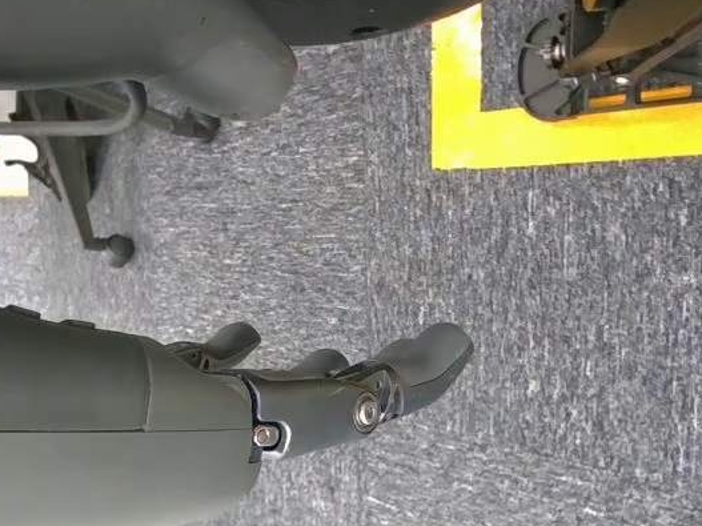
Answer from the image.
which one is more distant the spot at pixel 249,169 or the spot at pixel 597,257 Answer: The spot at pixel 249,169.
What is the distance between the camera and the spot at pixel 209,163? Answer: 1.136 m.
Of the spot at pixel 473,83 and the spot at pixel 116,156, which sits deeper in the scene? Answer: The spot at pixel 116,156.
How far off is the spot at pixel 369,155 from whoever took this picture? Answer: 0.926 m.
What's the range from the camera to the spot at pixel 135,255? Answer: 1.291 m.
